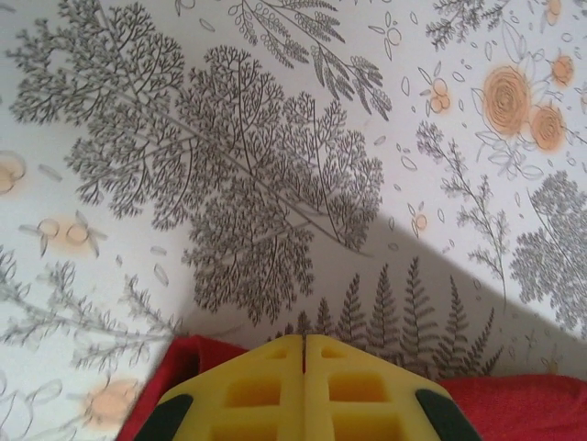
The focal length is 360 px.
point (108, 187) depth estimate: 5.2 inches
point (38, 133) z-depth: 4.8 inches
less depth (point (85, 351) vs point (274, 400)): Point (274, 400)
